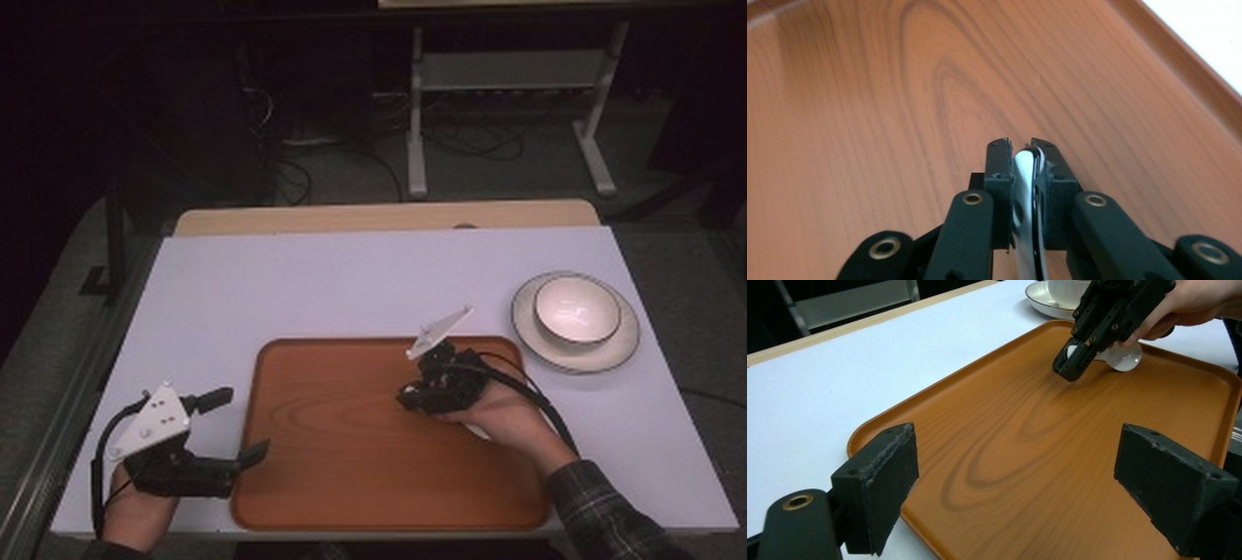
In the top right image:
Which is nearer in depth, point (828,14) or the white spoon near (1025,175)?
The white spoon near (1025,175)

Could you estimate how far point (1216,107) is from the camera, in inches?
~4.9 in

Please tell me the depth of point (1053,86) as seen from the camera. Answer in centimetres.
~14.7 cm

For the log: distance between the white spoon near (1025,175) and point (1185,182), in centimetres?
~8.6 cm

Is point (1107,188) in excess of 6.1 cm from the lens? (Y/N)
Y

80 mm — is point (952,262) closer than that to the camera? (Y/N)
Y

